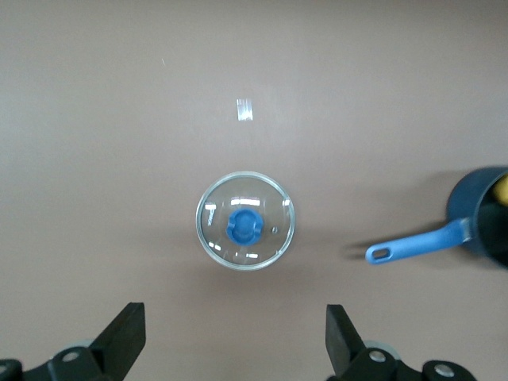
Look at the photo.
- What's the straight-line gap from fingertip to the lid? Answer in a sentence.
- It measures 35.2 cm.
